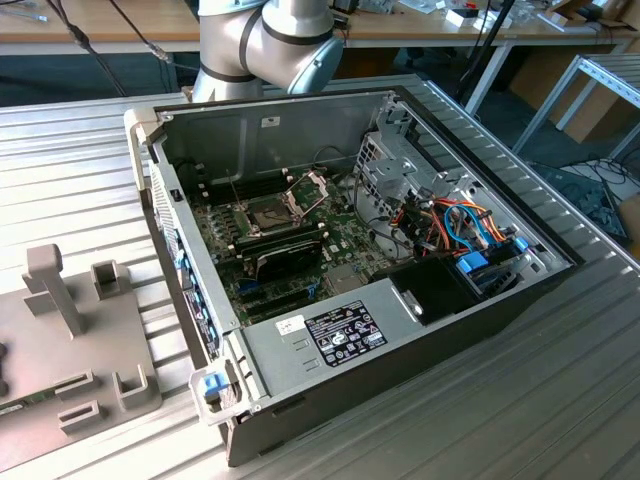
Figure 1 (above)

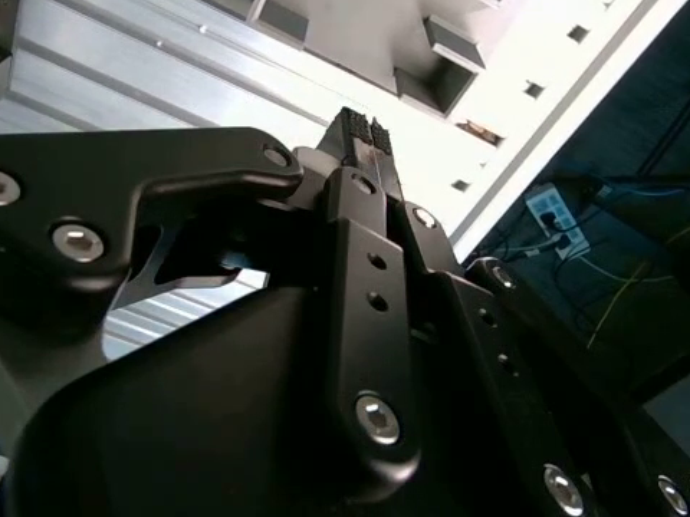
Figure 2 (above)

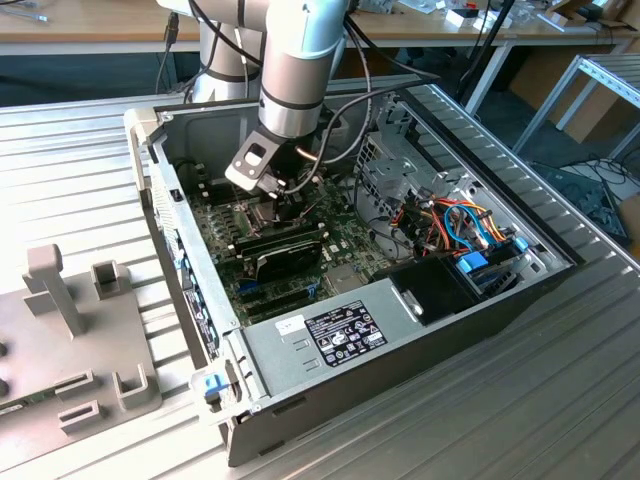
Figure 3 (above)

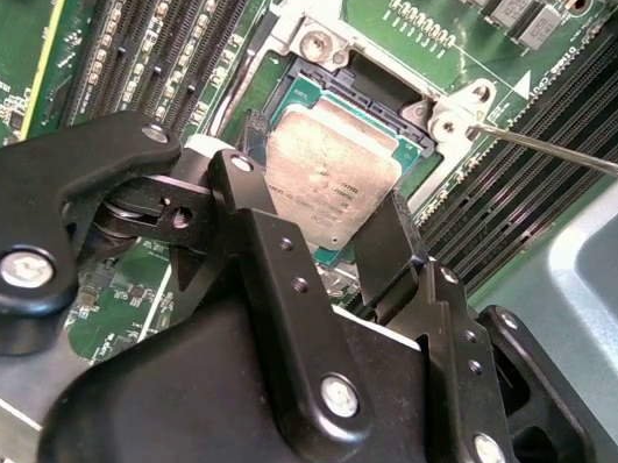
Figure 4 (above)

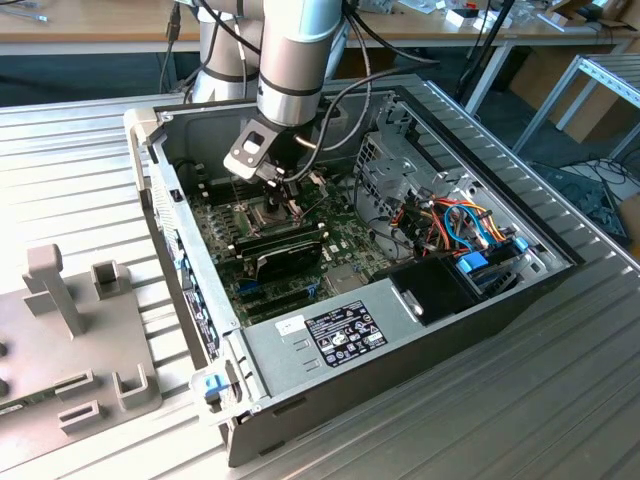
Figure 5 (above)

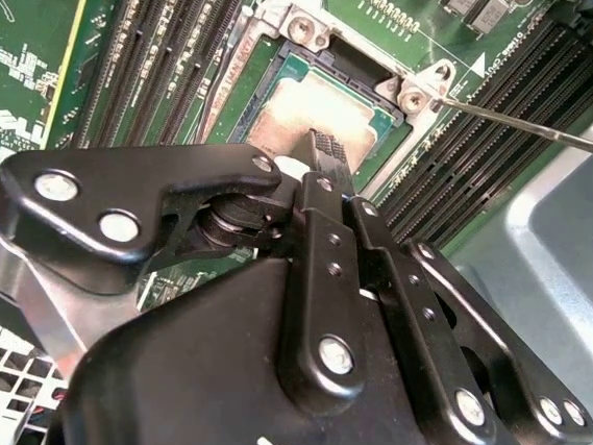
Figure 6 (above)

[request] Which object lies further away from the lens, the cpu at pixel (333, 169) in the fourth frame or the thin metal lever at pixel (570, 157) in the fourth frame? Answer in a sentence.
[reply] The cpu is further.
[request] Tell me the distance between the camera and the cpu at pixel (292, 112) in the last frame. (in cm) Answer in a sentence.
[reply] The camera is 15 centimeters from the cpu at pixel (292, 112) in the last frame.
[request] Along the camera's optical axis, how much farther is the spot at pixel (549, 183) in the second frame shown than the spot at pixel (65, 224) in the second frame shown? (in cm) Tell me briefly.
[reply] Roughly 129 centimeters.
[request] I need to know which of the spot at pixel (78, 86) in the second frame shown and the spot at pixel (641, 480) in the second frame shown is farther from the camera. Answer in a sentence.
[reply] It's the spot at pixel (78, 86) in the second frame shown.
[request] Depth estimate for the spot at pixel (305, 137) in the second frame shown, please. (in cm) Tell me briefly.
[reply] Maybe 38 centimeters.
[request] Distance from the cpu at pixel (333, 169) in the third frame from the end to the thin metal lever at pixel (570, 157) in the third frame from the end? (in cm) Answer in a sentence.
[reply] It's about 6 centimeters.
